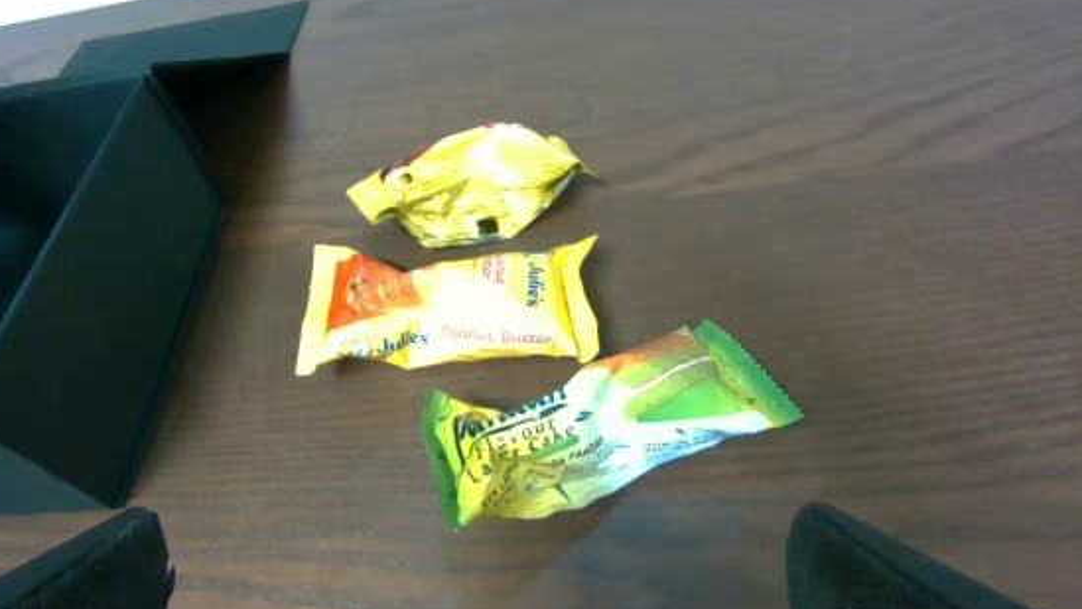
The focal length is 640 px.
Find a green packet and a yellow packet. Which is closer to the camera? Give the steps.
Green packet: pixel (659, 401), depth ≈ 20.9 cm
Yellow packet: pixel (487, 306), depth ≈ 25.2 cm
Comparison: 20.9 < 25.2
Closer to the camera: green packet
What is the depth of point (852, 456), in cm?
20.9
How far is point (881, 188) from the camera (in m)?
0.277
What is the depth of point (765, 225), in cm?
27.6
